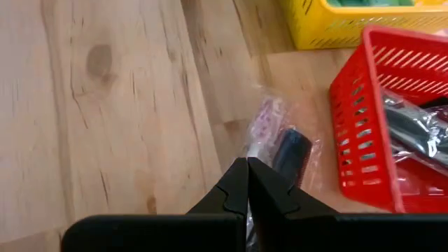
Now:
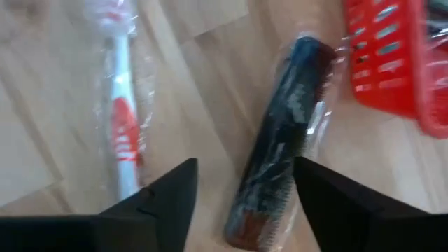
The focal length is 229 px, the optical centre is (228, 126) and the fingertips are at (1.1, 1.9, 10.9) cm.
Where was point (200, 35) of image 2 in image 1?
[228, 122]
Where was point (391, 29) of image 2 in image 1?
[368, 144]
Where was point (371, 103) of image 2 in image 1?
[356, 196]
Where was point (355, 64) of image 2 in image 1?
[341, 165]
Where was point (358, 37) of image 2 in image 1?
[344, 145]
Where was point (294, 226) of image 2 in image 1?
out of view
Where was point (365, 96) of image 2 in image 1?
[351, 190]
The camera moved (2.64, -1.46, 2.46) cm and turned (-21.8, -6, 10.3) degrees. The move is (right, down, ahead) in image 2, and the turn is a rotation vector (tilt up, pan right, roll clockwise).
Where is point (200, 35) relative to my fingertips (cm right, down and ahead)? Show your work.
Match in image 1: (228, 122)
Lens distortion: small
With the camera's turn undone = (228, 122) rotated by (21.8, 6, -10.3) degrees = (244, 28)
Parallax in x = 244 - 200 = 44 px
Pixels from centre = 244 - 228 = 16 px
Depth = (focal length * move right - pixels from centre * move ahead) / parallax = (229 * 2.64 - 16 * 2.46) / 44 = (604.56 - 39.36) / 44 = 565.2 / 44 = 12.8 cm
Right of the camera = (x - centre x) * depth / focal length = (200 - 228) * 12.8 / 229 = -1.6 cm
Down from the camera = (y - centre y) * depth / focal length = (35 - 126) * 12.8 / 229 = -5.1 cm
Offset = (right, down, depth) - fingertips = (-1.6, -5.1, 12.8) - (1.1, 1.9, 10.9) = (-2.7, -7.0, 1.9) cm
Between the fingers? no
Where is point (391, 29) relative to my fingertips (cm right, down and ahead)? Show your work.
Match in image 1: (368, 144)
Lens distortion: small
With the camera's turn undone = (368, 144) rotated by (21.8, 6, -10.3) degrees = (408, 20)
Parallax in x = 408 - 391 = 17 px
Pixels from centre = 408 - 228 = 180 px
Depth = (focal length * move right - pixels from centre * move ahead) / parallax = (229 * 2.64 - 180 * 2.46) / 17 = (604.56 - 442.8) / 17 = 161.76 / 17 = 9.5 cm
Right of the camera = (x - centre x) * depth / focal length = (391 - 228) * 9.5 / 229 = 6.8 cm
Down from the camera = (y - centre y) * depth / focal length = (29 - 126) * 9.5 / 229 = -4.0 cm
Offset = (right, down, depth) - fingertips = (6.8, -4.0, 9.5) - (1.1, 1.9, 10.9) = (5.7, -5.9, -1.4) cm
Between the fingers? no
